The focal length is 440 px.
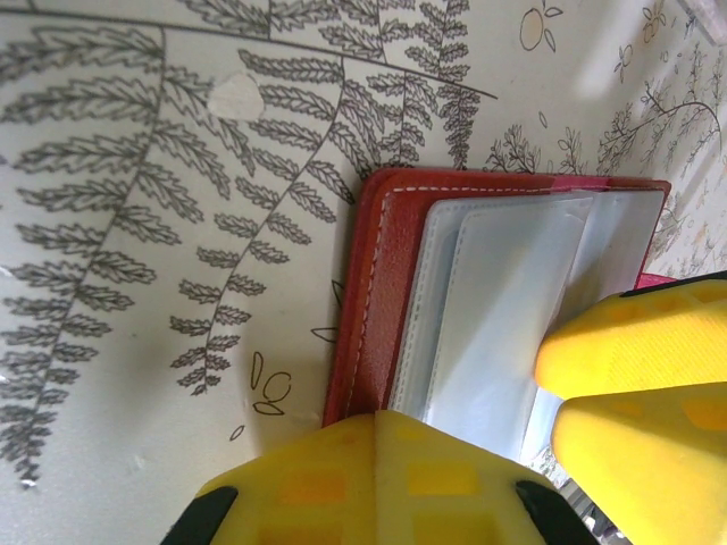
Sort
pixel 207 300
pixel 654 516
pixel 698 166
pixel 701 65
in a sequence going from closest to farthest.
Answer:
pixel 207 300, pixel 654 516, pixel 701 65, pixel 698 166

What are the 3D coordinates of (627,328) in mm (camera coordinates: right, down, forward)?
(72, 15, 122)

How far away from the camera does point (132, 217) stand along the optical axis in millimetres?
53

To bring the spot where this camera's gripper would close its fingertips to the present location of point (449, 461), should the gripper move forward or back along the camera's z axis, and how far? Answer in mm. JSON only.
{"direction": "back", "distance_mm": 24}

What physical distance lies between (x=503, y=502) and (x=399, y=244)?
0.04 m

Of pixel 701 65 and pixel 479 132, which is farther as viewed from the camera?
pixel 701 65

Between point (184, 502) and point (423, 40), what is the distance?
0.282ft

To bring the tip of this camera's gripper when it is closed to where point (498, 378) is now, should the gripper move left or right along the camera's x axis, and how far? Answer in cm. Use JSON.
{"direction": "right", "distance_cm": 3.5}

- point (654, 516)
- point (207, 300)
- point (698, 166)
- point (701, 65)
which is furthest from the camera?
point (698, 166)

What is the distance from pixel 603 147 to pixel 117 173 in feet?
0.44

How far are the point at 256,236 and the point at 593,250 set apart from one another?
0.390ft

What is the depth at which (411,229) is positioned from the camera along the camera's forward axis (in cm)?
8.0

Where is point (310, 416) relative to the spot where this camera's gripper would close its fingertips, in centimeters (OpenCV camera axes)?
(-1.3, -0.7, -0.8)

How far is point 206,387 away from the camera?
6.8cm

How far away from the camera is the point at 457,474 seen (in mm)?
69

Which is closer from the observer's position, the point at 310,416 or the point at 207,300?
the point at 207,300

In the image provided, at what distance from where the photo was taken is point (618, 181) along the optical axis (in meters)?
0.14

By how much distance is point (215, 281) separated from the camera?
0.06 m

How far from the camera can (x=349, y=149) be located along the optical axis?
71 millimetres

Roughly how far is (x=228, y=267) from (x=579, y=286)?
0.12m

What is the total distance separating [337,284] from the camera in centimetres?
7.9

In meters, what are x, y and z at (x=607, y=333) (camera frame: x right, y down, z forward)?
(0.068, 0.017, 0.124)

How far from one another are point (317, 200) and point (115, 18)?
34 millimetres

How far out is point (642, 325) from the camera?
0.12 meters

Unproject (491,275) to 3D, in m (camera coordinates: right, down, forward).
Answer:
(0.029, 0.000, 0.103)

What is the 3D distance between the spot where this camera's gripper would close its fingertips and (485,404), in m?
0.04
